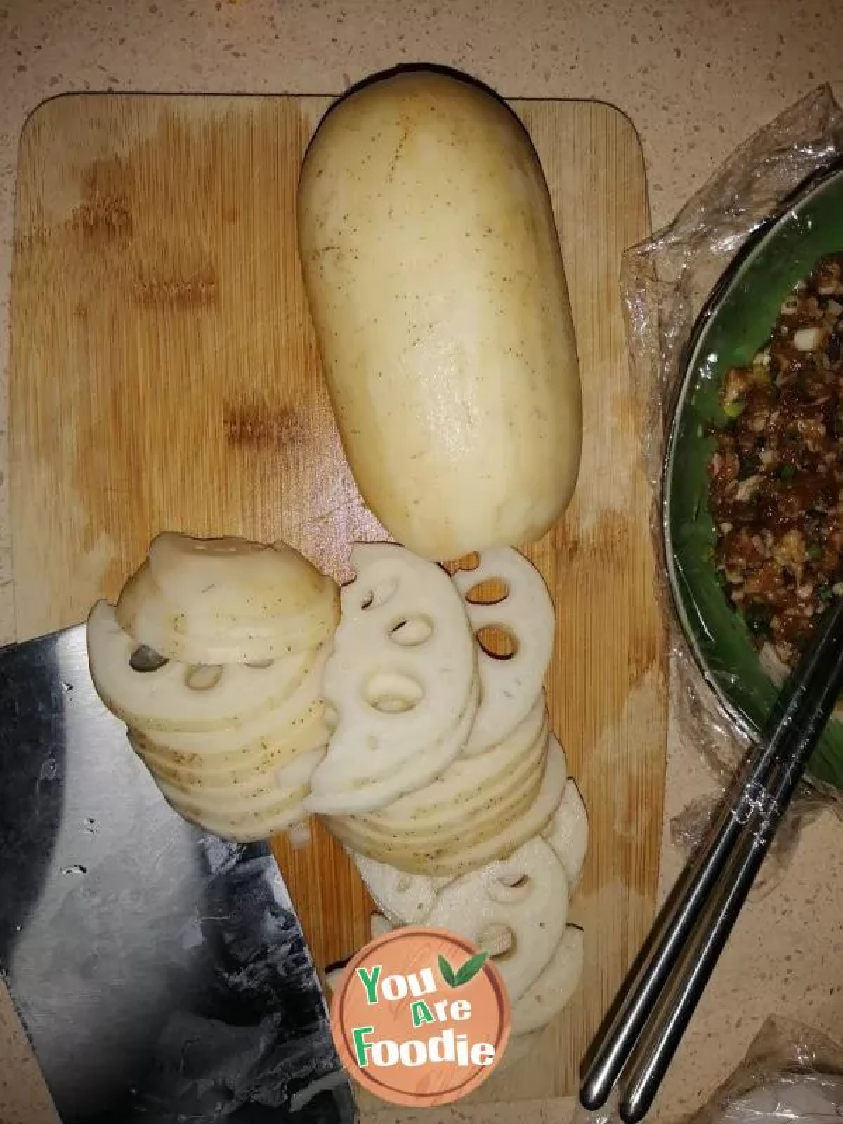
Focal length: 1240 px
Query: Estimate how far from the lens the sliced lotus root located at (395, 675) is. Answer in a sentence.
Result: The z-distance from the camera to the sliced lotus root located at (395, 675) is 15.6 inches.
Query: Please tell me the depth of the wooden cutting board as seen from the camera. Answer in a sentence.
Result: The distance from the camera to the wooden cutting board is 16.5 inches.
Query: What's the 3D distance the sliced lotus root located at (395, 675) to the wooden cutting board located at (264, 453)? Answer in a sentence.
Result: A straight line from the sliced lotus root located at (395, 675) to the wooden cutting board located at (264, 453) would be 3.5 inches long.
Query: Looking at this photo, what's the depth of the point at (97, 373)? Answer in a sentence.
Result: The estimated depth of the point at (97, 373) from the camera is 16.3 inches.
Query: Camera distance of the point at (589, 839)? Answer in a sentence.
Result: From the lens, the point at (589, 839) is about 17.1 inches away.
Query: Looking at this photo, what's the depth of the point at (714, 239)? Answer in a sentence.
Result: The point at (714, 239) appears at a camera distance of 16.8 inches.
